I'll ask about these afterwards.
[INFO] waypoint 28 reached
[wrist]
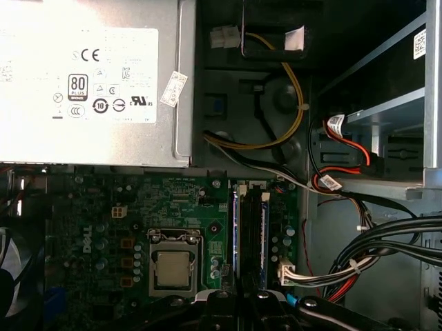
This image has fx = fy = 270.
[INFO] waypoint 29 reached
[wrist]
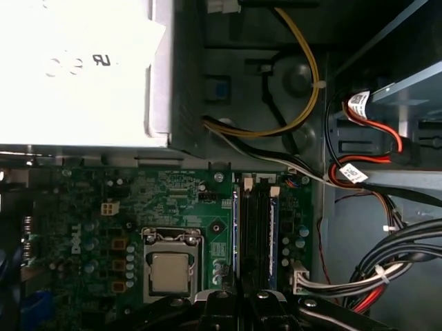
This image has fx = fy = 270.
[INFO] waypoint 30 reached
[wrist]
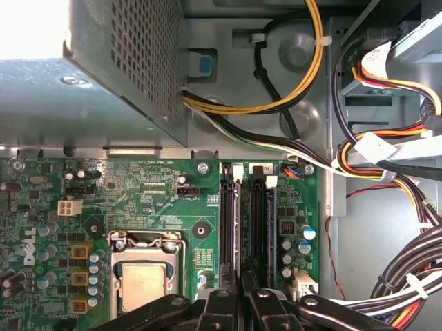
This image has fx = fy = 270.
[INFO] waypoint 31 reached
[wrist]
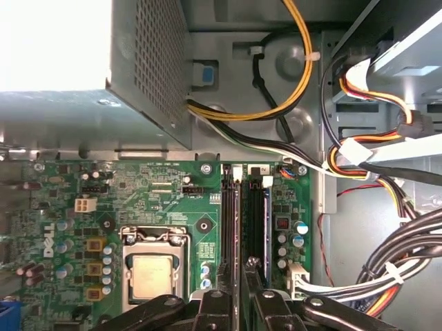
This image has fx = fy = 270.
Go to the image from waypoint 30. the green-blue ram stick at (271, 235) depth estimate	6.6 inches
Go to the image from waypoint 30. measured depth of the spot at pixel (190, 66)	8.0 inches
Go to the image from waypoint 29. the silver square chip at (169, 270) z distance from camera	9.0 inches
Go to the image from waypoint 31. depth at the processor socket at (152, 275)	8.0 inches
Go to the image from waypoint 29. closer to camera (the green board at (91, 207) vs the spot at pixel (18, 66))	The spot at pixel (18, 66)
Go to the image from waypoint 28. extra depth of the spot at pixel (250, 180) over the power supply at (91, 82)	5.7 inches
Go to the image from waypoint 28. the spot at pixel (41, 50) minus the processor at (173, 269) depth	-5.4 inches
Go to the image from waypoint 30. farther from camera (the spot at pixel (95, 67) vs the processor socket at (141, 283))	The processor socket at (141, 283)
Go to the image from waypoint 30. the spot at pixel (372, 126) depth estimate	7.6 inches
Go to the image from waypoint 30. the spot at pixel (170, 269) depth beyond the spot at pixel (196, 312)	3.0 inches
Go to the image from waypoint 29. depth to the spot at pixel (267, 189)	8.8 inches
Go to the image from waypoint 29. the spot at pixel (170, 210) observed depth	9.2 inches
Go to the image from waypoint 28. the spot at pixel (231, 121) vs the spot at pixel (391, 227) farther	The spot at pixel (231, 121)
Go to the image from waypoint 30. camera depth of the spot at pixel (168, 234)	7.4 inches
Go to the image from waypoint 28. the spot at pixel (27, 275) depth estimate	7.9 inches
